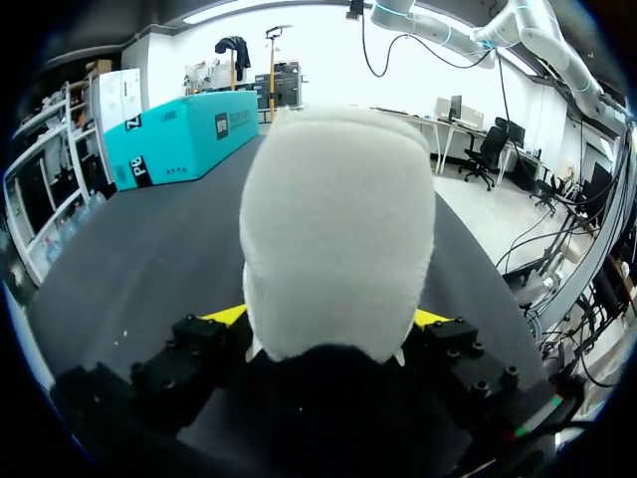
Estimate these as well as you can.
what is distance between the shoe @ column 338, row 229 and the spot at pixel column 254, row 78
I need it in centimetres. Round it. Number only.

300

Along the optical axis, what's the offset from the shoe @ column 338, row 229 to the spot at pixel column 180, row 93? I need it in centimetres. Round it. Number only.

219

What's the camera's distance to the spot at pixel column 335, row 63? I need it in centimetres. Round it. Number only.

218

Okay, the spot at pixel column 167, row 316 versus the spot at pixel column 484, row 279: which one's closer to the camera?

spot at pixel column 167, row 316

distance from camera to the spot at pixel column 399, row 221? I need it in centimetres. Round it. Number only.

5

